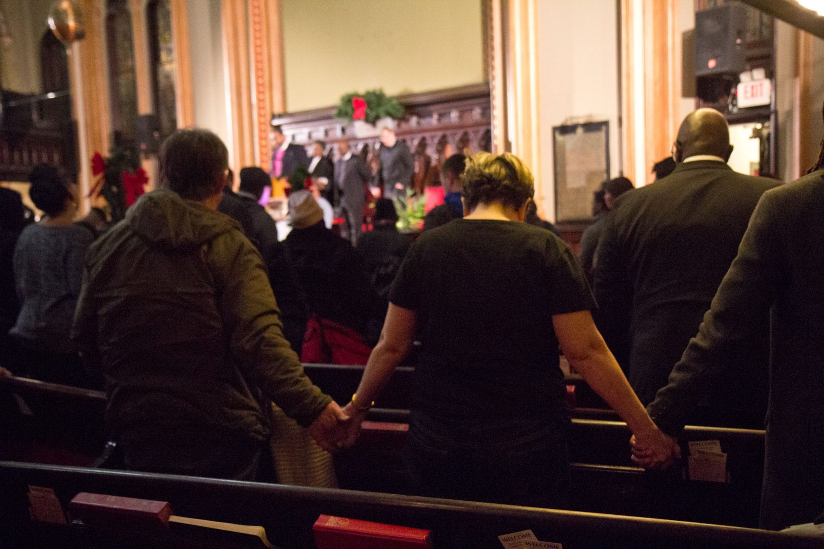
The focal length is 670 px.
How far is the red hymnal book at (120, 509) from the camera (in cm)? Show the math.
Edge pixels: (68, 507), (169, 518)
Physical size ≈ 23.2 cm
Apparent size = sqrt((169 - 68)^2 + (518 - 507)^2) = 102 px
Depth = focal length * physical size / apparent size = 670 * 23.2 / 102 = 152.4 cm
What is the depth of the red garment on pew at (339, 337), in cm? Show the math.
Edge pixels: (302, 348), (371, 348)
Physical size ≈ 28.7 cm
Apparent size = 371 - 302 = 69 px
Depth = focal length * physical size / apparent size = 670 * 28.7 / 69 = 278.7 cm
